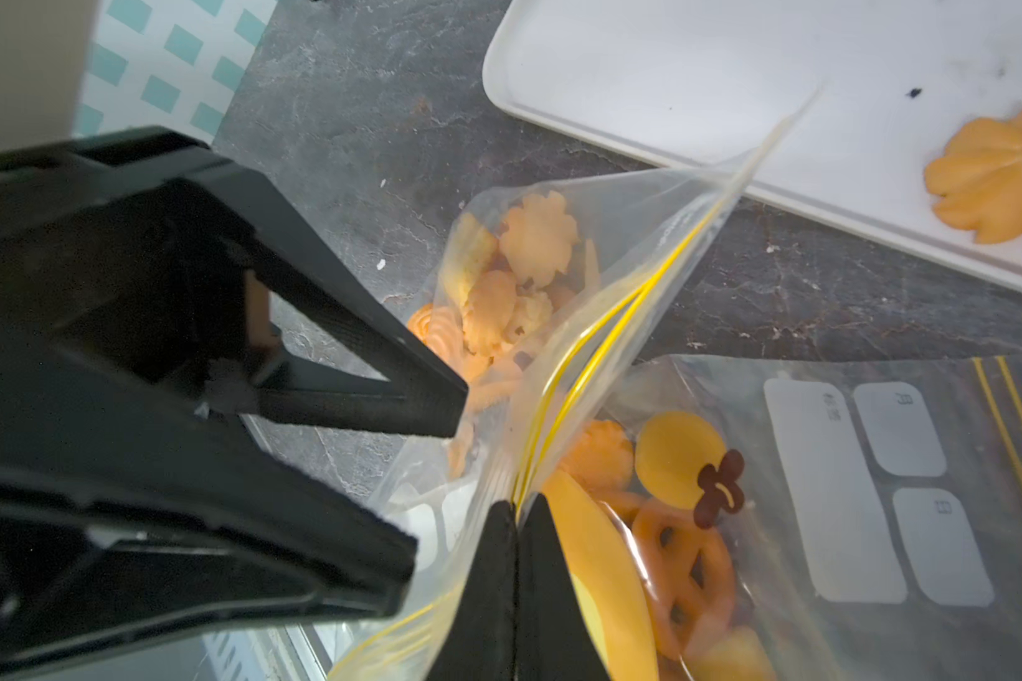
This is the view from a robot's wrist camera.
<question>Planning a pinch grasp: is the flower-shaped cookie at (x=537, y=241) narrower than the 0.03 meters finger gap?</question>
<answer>no</answer>
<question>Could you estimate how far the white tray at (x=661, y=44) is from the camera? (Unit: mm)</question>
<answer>216 millimeters</answer>
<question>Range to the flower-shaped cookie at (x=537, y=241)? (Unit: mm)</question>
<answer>220 millimeters</answer>
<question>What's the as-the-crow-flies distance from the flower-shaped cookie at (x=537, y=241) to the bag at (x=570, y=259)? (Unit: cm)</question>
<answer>2.1 centimeters</answer>
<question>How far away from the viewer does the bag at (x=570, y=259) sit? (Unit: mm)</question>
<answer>209 millimeters</answer>
